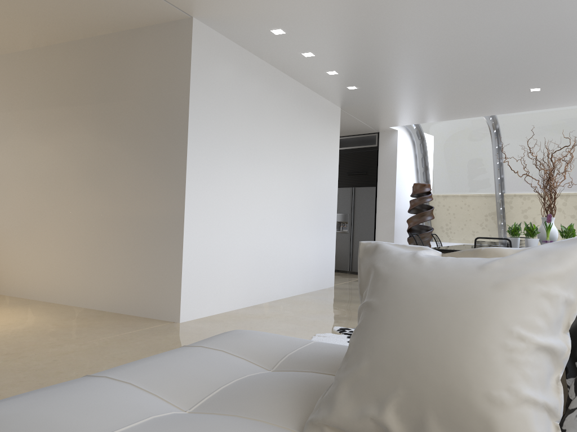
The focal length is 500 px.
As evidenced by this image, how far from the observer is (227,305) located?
5387 mm

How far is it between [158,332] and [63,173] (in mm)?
2344

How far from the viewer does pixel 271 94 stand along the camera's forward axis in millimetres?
6104

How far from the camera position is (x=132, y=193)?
5.02 m

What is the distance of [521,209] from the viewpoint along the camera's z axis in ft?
30.8

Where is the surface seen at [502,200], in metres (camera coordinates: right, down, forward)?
(4.11, -0.30, 9.61)

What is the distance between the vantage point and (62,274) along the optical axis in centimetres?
545

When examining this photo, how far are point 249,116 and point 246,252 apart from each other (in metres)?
1.55

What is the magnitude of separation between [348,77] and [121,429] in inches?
233

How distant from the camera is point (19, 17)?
4925mm

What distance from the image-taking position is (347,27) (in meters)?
4.84

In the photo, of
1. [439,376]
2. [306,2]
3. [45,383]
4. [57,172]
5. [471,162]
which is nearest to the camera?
[439,376]

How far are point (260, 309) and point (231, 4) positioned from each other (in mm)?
3160

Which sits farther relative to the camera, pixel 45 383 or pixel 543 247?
pixel 45 383

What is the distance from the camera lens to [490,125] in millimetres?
9079

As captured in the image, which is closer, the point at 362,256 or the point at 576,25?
the point at 362,256

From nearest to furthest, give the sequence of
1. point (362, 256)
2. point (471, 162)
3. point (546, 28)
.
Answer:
point (362, 256) < point (546, 28) < point (471, 162)

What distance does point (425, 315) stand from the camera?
103cm

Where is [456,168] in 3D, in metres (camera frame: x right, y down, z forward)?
(3.39, -0.96, 10.07)

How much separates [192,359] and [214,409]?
0.39 m

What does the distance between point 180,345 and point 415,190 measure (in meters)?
6.34

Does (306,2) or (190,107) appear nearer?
(306,2)

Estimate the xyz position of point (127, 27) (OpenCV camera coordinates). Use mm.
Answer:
(-1640, -1915, 5076)
